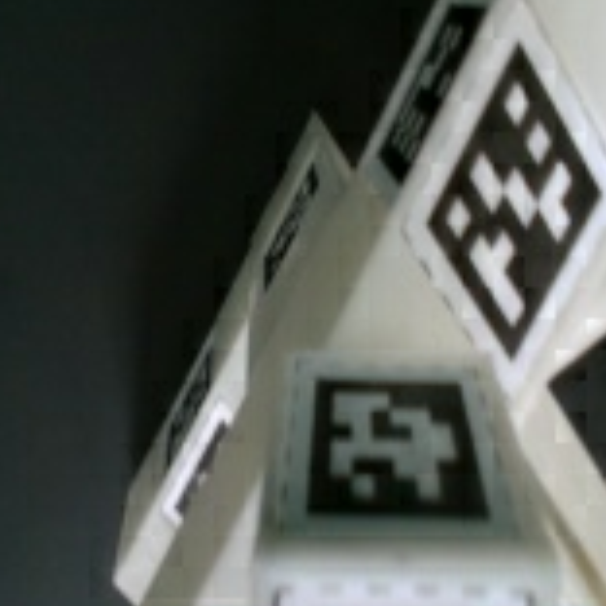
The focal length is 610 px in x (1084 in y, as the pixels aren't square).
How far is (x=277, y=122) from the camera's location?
0.612 ft

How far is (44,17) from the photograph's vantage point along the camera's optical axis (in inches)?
7.07

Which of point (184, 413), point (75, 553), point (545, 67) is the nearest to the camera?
point (545, 67)

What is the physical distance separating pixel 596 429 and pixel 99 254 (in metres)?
0.170

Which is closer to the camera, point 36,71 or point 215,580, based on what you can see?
point 215,580

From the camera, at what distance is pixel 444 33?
0.105m

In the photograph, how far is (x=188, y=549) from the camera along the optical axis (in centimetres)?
10.3

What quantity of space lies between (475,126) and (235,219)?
111 mm

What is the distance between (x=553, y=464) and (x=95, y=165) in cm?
13.6

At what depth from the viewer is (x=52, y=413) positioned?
0.645 ft

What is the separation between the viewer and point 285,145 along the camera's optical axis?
0.616 ft

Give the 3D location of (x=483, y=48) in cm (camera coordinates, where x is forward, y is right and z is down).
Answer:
(8.9, 2.6, -2.1)

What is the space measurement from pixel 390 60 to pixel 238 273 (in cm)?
5.9

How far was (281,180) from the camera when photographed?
0.615ft

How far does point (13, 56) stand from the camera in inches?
7.12

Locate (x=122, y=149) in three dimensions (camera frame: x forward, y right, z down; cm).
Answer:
(18.6, -5.3, -2.5)

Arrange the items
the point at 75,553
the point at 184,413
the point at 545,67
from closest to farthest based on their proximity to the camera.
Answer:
the point at 545,67, the point at 184,413, the point at 75,553

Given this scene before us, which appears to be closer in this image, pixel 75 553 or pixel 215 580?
pixel 215 580

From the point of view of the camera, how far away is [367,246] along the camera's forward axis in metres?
0.095

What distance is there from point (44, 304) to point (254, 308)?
76 mm

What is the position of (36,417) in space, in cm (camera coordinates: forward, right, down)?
(19.7, -8.2, 2.0)

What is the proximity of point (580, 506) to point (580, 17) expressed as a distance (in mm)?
58

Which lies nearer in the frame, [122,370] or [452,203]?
[452,203]
